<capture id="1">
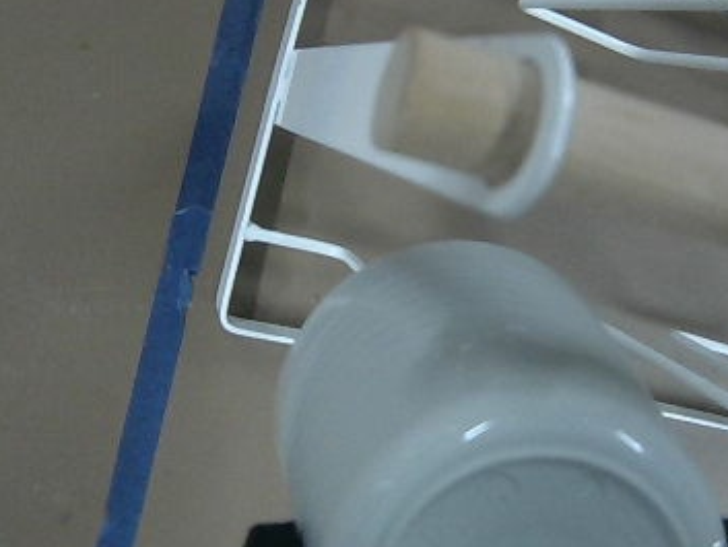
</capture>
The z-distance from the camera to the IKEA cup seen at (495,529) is 13.3 cm.
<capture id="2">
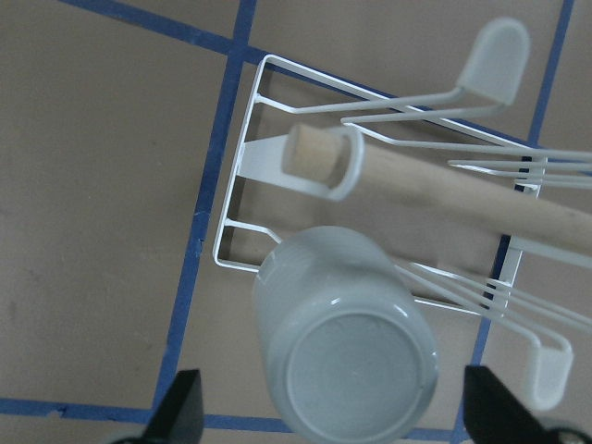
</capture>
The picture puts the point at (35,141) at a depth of 23.8 cm.
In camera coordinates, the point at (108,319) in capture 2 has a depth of 26.1 cm.
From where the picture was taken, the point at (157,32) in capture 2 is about 24.8 cm away.
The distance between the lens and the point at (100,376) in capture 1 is 26.5 cm.
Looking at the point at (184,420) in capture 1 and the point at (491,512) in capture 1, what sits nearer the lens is the point at (491,512) in capture 1.
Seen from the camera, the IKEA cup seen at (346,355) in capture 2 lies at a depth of 13.9 cm.
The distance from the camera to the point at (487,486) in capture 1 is 13.1 cm.
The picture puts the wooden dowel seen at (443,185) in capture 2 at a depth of 11.5 cm.
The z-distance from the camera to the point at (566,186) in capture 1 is 9.8 cm.
